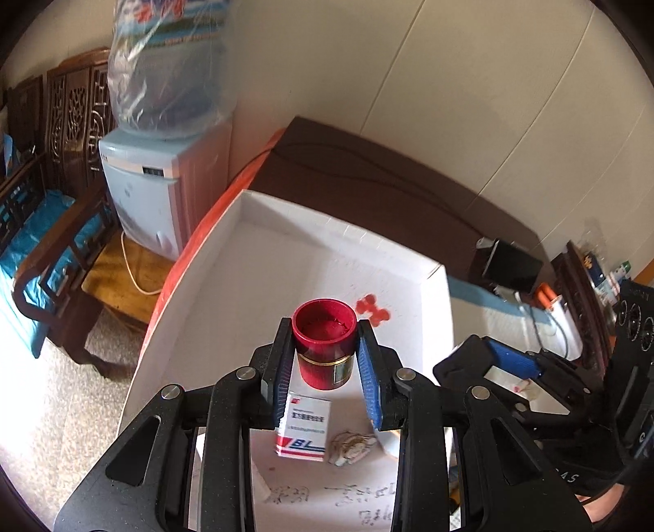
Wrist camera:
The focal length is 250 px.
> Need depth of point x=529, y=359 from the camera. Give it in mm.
129 mm
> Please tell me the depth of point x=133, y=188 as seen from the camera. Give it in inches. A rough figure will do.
16 in
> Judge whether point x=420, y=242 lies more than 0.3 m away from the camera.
yes
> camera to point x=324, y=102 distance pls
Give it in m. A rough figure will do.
0.50 m
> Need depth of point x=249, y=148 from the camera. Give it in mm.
614 mm
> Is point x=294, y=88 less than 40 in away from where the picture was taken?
yes
